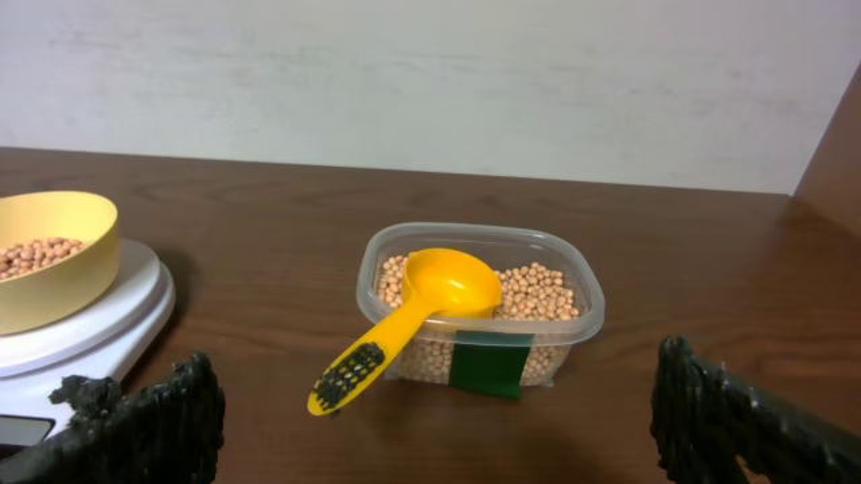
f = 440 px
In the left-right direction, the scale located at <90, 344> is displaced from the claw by 211 mm left.
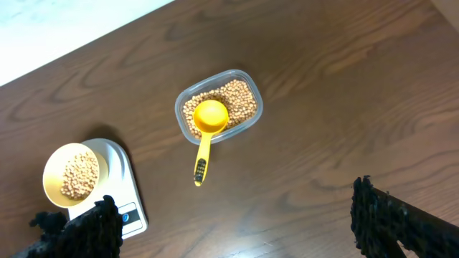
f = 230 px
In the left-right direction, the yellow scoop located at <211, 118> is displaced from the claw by 33 mm left.
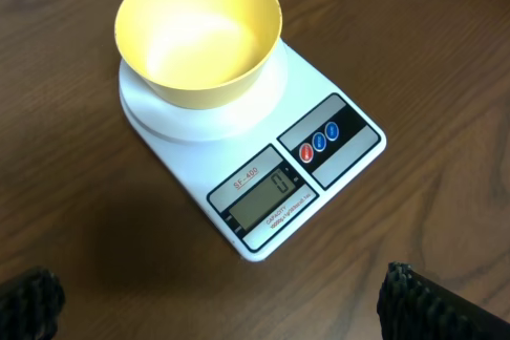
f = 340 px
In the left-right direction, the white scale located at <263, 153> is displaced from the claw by 32 mm right.
